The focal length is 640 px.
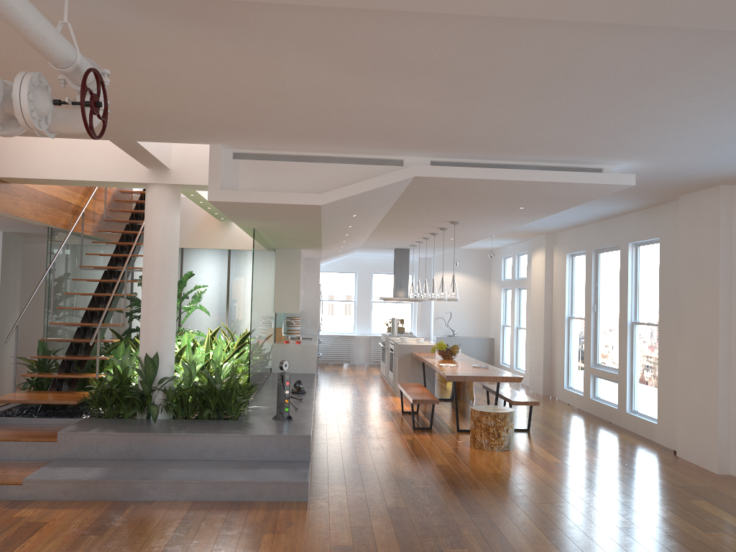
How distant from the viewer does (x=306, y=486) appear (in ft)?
15.8

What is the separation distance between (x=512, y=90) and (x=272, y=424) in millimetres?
3734

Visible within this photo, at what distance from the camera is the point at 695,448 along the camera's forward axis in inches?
248

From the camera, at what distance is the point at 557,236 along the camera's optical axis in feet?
34.5

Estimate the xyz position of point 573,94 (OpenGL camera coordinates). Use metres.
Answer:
(1.14, 1.00, -3.52)

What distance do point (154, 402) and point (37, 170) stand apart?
95.2 inches

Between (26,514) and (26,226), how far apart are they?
4838 mm

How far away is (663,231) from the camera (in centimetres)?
725

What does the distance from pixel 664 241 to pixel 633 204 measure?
535mm

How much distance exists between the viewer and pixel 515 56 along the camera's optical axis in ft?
9.84

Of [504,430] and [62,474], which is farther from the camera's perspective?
[504,430]

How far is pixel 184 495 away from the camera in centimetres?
475

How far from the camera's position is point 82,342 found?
683 cm

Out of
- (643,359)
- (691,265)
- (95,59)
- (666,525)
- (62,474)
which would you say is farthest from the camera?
(643,359)

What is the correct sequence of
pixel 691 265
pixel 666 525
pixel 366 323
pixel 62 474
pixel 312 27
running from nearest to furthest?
pixel 312 27 → pixel 666 525 → pixel 62 474 → pixel 691 265 → pixel 366 323

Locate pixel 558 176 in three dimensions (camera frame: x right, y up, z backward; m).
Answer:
(1.53, 0.80, -5.13)

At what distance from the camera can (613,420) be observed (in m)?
8.32

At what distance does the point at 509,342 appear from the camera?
13.3m

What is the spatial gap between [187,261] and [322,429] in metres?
4.24

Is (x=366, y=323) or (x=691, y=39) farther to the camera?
(x=366, y=323)

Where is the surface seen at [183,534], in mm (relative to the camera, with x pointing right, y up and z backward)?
(-1185, -1661, -4098)

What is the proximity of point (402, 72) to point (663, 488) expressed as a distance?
4278 mm

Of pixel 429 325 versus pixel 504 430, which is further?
pixel 429 325
